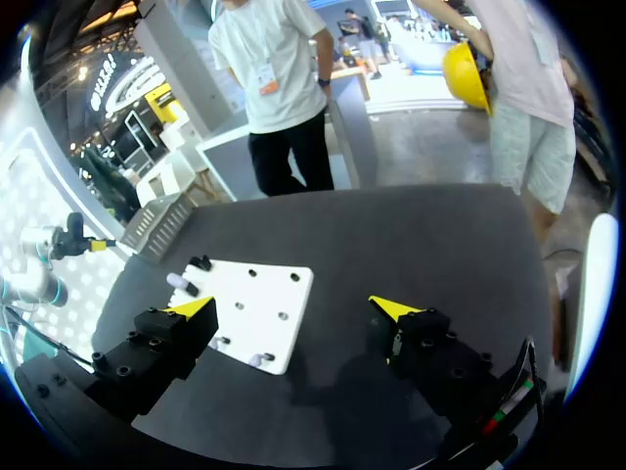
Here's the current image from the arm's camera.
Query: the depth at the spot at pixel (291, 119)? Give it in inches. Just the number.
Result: 29.4
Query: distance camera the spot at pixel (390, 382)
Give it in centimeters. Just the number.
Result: 16.3
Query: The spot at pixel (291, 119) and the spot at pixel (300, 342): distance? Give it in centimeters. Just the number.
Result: 77.1
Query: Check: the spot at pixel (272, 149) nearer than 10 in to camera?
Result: no
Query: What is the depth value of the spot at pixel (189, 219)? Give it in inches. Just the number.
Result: 22.9
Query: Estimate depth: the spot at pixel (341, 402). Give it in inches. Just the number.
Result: 6.6
